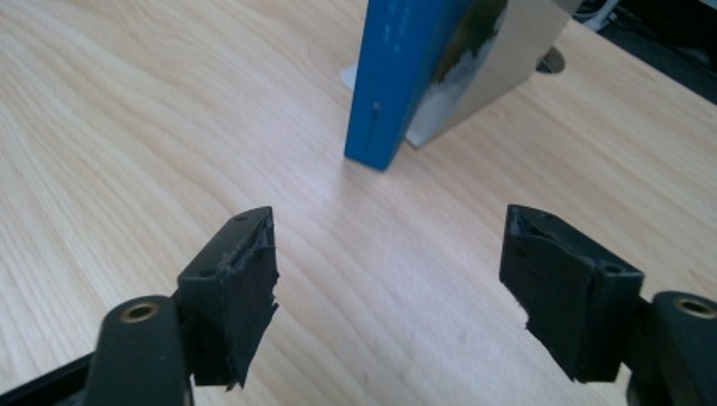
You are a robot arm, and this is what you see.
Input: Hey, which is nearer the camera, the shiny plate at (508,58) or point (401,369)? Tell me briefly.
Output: Point (401,369) is the nearer one.
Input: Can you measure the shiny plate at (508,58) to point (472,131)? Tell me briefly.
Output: Around 2.0 in.
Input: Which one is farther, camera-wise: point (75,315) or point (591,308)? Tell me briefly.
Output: Farther: point (75,315)
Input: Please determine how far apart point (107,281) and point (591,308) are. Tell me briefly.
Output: Somewhere around 7.6 in.
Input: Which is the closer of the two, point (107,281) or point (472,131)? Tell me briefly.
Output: Pretty sure it's point (107,281).
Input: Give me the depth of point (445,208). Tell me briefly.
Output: That's 8.7 in.
